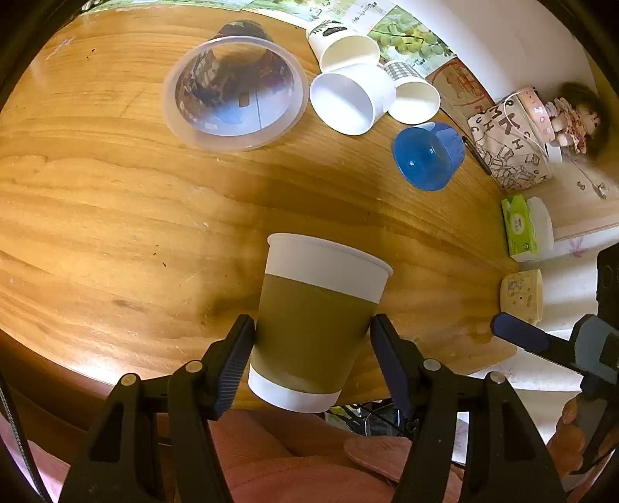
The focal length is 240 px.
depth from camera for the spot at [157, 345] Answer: Approx. 4.6 in
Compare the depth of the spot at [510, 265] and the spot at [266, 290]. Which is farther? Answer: The spot at [510, 265]
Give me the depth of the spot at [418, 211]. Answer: Approx. 9.3 in
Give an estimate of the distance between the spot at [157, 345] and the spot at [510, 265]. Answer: Approx. 22.8 in
